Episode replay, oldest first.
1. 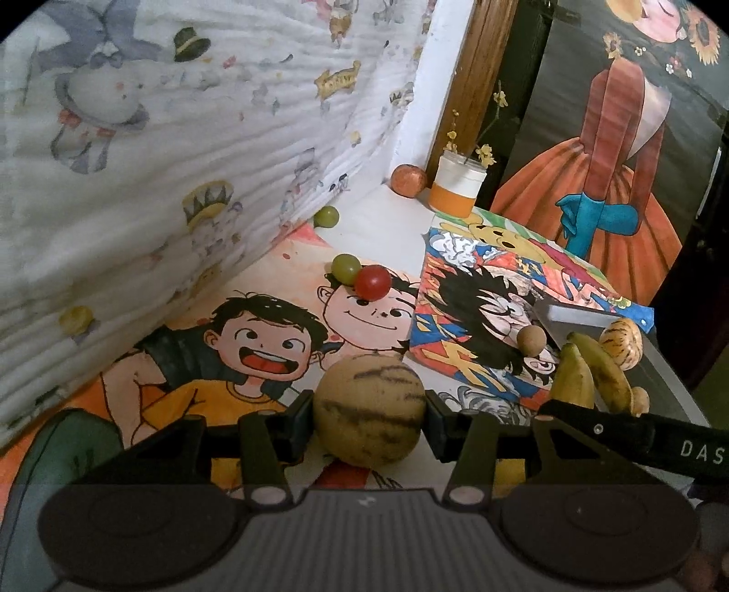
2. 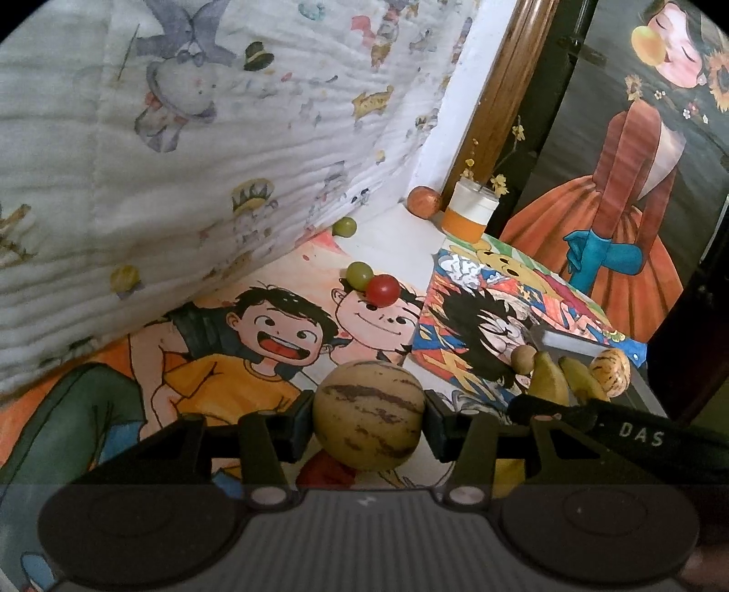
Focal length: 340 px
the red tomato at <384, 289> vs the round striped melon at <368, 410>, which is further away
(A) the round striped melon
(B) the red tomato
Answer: (B) the red tomato
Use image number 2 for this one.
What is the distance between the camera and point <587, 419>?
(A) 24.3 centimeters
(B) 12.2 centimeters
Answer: (B) 12.2 centimeters
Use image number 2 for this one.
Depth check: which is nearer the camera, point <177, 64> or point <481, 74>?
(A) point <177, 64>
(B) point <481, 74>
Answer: (A) point <177, 64>
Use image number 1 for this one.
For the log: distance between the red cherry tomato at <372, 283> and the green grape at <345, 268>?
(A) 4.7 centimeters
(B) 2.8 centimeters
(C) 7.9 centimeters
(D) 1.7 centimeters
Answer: (B) 2.8 centimeters
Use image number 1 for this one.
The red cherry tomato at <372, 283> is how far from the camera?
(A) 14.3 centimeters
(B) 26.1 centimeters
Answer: (B) 26.1 centimeters
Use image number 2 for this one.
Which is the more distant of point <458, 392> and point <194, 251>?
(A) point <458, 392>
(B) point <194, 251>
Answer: (A) point <458, 392>
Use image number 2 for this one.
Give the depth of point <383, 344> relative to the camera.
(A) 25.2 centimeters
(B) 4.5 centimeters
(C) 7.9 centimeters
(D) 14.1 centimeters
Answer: (A) 25.2 centimeters
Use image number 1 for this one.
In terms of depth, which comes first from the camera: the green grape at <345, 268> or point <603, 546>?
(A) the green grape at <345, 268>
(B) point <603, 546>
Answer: (B) point <603, 546>
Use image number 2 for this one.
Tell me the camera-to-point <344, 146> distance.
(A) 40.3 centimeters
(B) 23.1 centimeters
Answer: (B) 23.1 centimeters
